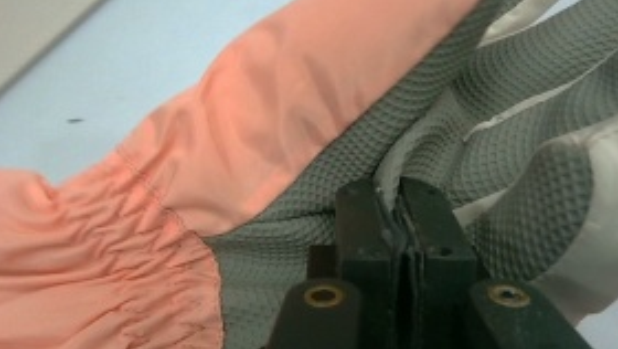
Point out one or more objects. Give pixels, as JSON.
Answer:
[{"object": "grey palm fabric", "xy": [363, 155]}]

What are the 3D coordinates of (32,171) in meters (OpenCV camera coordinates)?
(-0.092, -0.001, 0.167)

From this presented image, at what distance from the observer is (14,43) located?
0.188 meters

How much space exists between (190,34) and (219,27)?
1.1cm

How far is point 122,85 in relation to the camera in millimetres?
180

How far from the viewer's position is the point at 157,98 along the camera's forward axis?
175mm

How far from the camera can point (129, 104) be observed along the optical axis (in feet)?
0.575

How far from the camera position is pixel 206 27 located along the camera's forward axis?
0.610ft

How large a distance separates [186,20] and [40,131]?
0.216ft

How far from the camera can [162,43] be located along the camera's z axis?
18.6 centimetres

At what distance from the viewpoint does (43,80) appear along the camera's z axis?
0.186 meters

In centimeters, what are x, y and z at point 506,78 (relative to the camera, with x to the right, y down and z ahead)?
(4.7, -2.3, 11.2)

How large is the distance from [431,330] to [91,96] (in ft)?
0.502

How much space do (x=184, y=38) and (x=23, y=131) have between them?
65 millimetres

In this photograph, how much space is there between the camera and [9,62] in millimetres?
187
